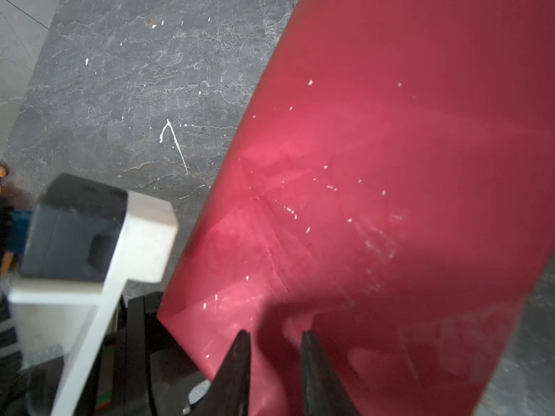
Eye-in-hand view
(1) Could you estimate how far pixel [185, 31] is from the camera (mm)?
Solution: 263
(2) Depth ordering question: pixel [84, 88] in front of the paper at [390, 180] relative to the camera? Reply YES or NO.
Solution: NO
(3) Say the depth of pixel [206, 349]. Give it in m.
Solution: 0.108
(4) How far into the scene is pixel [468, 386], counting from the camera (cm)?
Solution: 7.4
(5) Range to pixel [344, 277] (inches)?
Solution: 3.6
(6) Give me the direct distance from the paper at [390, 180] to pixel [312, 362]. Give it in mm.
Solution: 67
